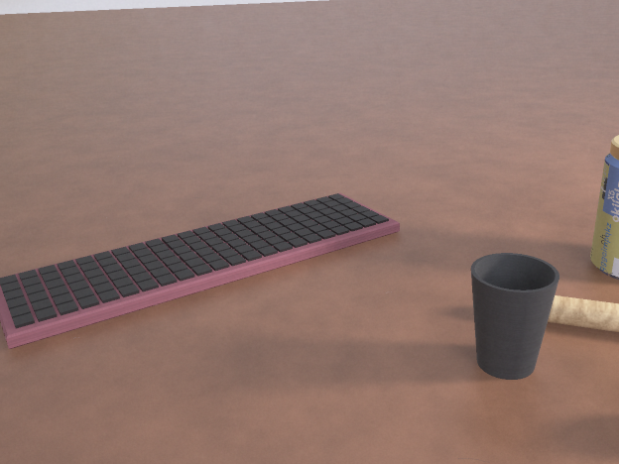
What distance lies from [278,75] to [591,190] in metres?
1.11

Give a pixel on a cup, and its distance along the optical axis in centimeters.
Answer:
[511, 311], 46.3 centimeters

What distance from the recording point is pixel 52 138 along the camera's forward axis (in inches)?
48.97

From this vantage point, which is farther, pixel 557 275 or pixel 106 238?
pixel 106 238

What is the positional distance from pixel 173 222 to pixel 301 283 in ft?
0.80

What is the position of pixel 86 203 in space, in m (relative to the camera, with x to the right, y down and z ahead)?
(-0.311, -0.040, 0.903)

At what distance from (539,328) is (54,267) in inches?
19.26

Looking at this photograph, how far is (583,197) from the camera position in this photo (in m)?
0.85

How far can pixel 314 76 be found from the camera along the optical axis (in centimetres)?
176.3

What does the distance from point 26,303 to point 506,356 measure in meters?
0.44

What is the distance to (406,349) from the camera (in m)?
0.54

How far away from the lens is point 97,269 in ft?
2.20

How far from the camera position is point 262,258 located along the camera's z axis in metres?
0.69

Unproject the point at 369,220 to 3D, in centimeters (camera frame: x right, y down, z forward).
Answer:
(7.2, -1.4, 76.1)

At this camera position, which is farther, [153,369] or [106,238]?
[106,238]

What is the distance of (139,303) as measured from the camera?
0.62 m

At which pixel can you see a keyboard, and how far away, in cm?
[177, 266], 67.0 cm

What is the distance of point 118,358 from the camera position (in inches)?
21.64
